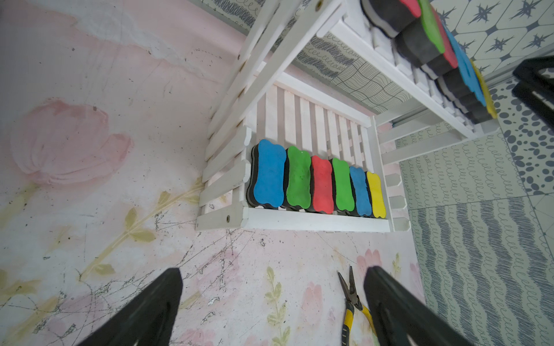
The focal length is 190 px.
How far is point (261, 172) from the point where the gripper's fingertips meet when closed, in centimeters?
12.5

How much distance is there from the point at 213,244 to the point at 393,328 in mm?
275

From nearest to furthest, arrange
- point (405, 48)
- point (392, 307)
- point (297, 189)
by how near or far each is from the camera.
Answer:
point (392, 307), point (405, 48), point (297, 189)

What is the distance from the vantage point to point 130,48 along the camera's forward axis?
0.316 meters

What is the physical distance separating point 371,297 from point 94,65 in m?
0.412

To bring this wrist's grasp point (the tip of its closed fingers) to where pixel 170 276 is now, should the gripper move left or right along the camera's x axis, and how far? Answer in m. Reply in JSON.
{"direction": "left", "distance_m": 0.047}

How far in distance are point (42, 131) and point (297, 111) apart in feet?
1.071

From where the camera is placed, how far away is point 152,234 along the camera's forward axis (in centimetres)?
26.9

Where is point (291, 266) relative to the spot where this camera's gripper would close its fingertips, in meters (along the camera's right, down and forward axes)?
(0.035, 0.124, 0.276)

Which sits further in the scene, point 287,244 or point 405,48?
point 287,244

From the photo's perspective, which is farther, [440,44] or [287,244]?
[287,244]

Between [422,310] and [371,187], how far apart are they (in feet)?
0.894

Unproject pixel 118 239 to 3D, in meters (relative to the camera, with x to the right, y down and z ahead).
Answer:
(-0.198, 0.085, 0.248)

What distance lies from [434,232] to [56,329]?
0.905 m

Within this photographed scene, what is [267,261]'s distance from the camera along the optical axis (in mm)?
348

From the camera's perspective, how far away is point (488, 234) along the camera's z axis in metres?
0.556

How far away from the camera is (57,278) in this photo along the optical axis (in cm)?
21.3

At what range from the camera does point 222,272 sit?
30.5cm

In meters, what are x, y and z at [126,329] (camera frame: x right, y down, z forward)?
(-0.047, 0.048, 0.062)

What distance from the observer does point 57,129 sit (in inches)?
9.60

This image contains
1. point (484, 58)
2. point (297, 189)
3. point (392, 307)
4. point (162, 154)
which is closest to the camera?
point (392, 307)

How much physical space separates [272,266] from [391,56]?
1.089 ft

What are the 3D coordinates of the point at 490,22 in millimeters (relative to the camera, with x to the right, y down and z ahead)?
(519, -326, 462)

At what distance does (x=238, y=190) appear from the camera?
7.49 inches

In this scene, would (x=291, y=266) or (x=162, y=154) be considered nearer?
(x=162, y=154)

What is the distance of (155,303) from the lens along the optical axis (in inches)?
2.99

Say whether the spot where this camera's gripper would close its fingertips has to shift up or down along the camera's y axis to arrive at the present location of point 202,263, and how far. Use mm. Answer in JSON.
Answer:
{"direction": "down", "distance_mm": 83}
